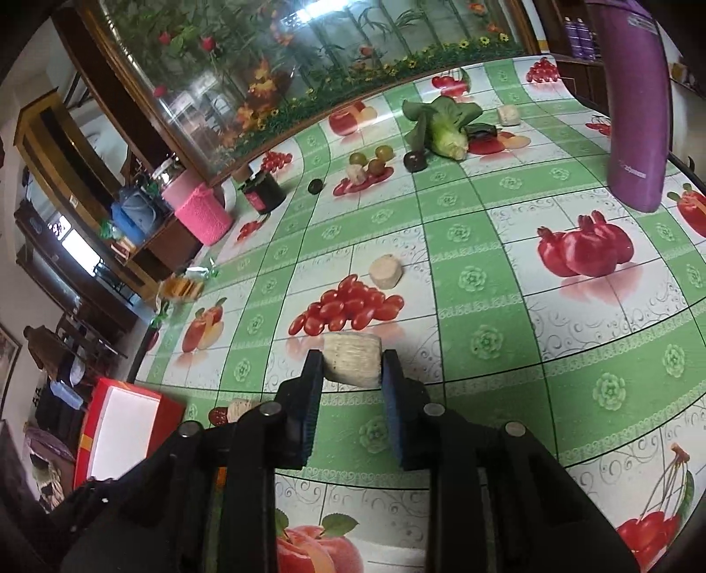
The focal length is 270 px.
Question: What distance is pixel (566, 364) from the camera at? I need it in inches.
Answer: about 4.3 in

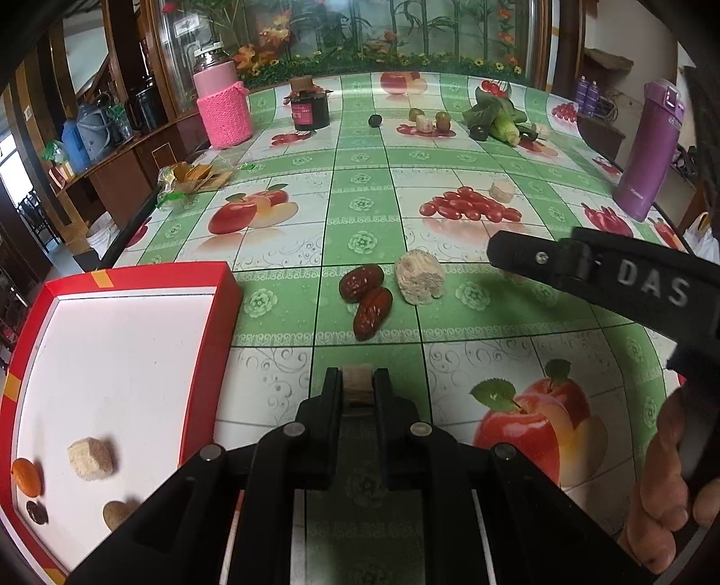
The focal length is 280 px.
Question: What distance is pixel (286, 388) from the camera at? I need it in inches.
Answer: about 5.3 in

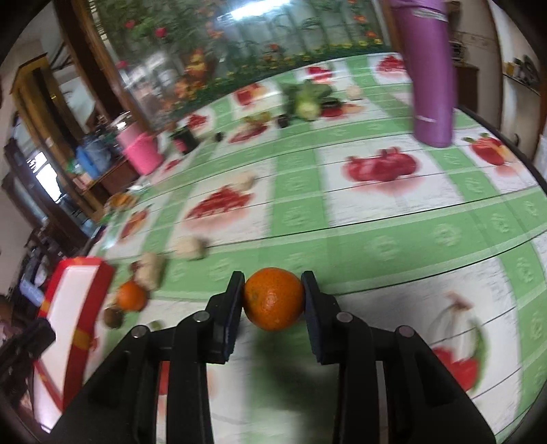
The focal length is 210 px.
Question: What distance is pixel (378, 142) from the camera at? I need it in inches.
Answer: about 9.0 in

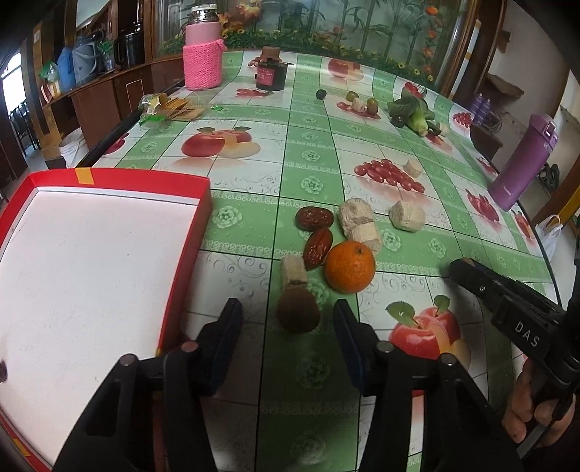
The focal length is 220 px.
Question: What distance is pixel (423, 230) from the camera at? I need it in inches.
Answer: about 7.5 in

